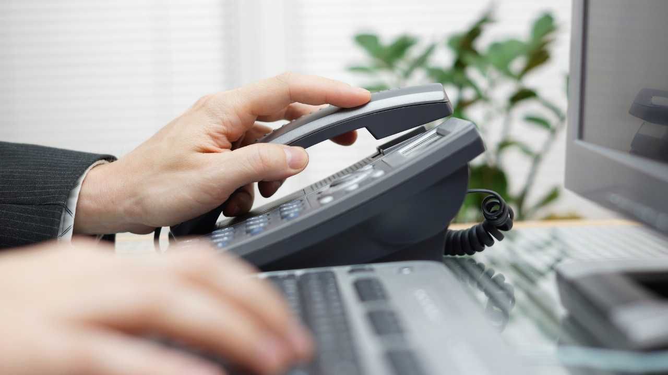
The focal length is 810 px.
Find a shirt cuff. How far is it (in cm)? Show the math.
Location: (73, 207)
Endpoints: (59, 240), (98, 160)
Apparent size = sqrt((98 - 59)**2 + (240 - 160)**2) = 89 px
True size ~ 6.1 cm
Distance = focal length * true size / apparent size = 810 * 6.1 / 89 = 55.5 cm
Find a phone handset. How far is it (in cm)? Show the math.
Location: (343, 121)
Endpoints: (172, 227), (441, 85)
Apparent size = sqrt((441 - 172)**2 + (227 - 85)**2) = 304 px
True size ~ 20.0 cm
Distance = focal length * true size / apparent size = 810 * 20.0 / 304 = 53.3 cm
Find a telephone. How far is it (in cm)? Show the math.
Location: (368, 192)
Endpoints: (173, 238), (483, 150)
Apparent size = sqrt((483 - 173)**2 + (238 - 150)**2) = 322 px
True size ~ 18.4 cm
Distance = focal length * true size / apparent size = 810 * 18.4 / 322 = 46.3 cm
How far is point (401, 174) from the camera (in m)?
0.451
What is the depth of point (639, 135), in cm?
45.4
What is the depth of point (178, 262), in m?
0.320
